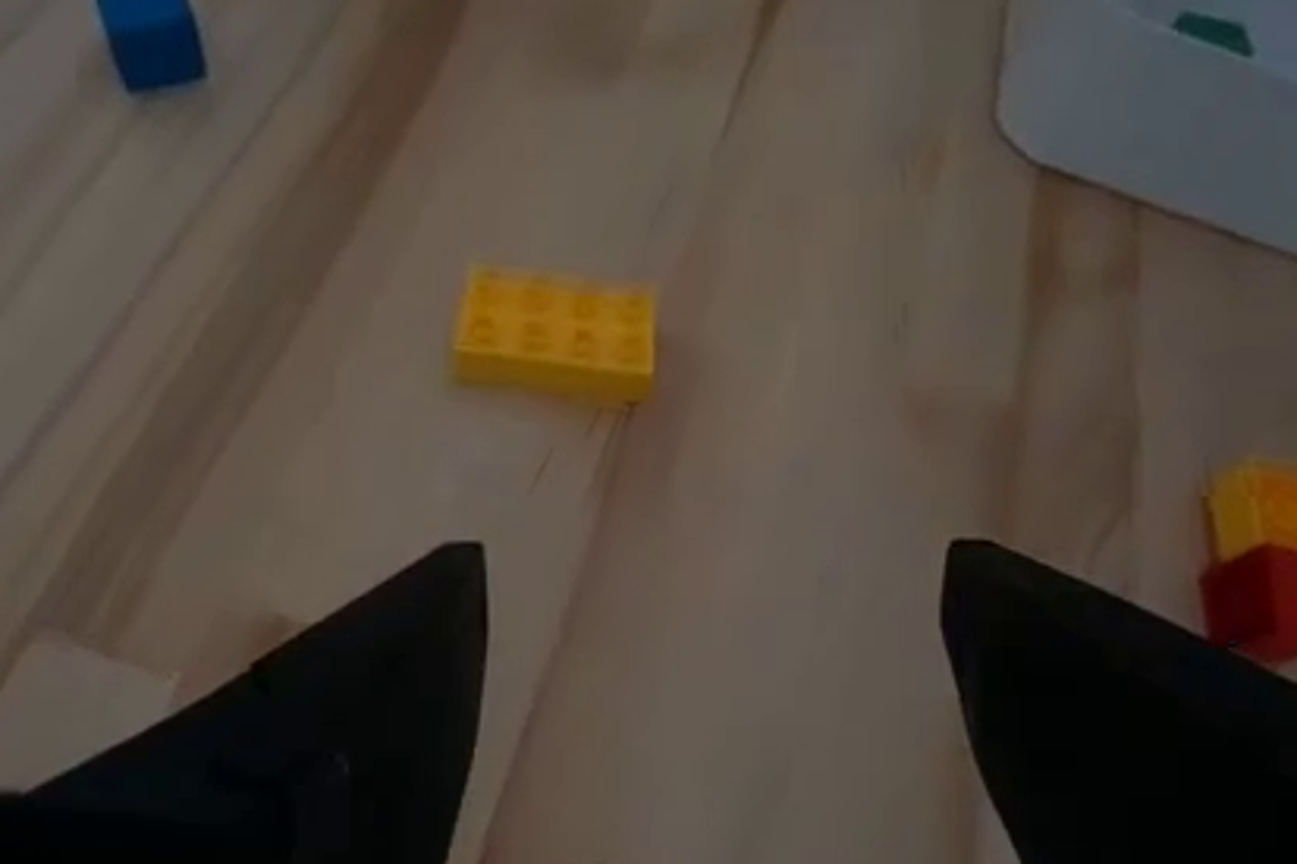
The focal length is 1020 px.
Guess the length of the yellow brick. 6.4 centimeters
how wide would u say the yellow brick is 4.0 centimeters
How far off is the yellow brick from whoever took this picture? 32.8 centimeters
